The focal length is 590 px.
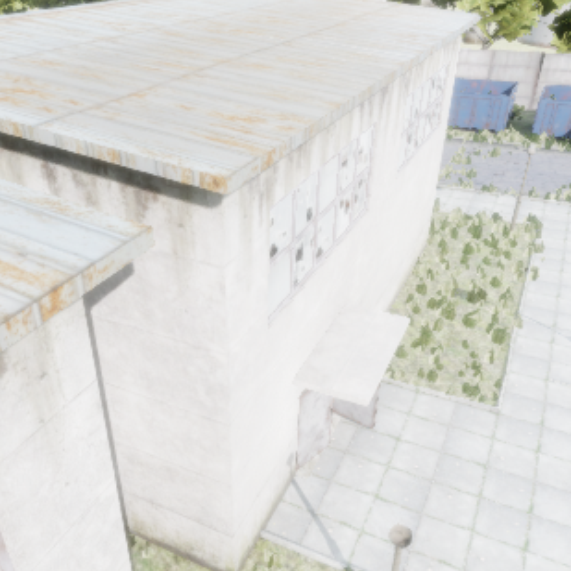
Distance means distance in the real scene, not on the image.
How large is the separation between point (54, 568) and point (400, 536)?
483cm

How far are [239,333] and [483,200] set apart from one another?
893 inches

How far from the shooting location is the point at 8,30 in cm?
1180

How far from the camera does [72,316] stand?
16.6 ft

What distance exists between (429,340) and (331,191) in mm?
8878

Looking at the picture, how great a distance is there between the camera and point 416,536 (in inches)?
474

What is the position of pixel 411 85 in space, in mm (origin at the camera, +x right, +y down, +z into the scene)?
(3012, -4883, 15319)

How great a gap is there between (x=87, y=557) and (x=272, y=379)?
4.92m

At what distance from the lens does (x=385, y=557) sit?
11564 millimetres

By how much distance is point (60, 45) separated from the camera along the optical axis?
1108 cm

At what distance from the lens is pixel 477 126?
38554 mm

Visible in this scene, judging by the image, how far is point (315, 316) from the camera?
1200 centimetres

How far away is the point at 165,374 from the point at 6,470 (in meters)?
4.45

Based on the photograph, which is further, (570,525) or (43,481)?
(570,525)

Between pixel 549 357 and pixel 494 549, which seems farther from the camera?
pixel 549 357

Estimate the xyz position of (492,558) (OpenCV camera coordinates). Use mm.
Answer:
(3980, 5363, 11684)

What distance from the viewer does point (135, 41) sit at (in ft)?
39.3

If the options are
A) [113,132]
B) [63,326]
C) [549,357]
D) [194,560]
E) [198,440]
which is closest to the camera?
[63,326]

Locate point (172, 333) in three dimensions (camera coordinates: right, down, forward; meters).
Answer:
(-1.70, 0.72, 8.59)

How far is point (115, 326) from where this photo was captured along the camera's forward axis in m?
9.04

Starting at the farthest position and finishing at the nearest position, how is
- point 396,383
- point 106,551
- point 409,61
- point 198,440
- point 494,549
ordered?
1. point 396,383
2. point 409,61
3. point 494,549
4. point 198,440
5. point 106,551

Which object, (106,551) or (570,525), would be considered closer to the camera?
(106,551)

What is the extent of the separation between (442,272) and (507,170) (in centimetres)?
1281
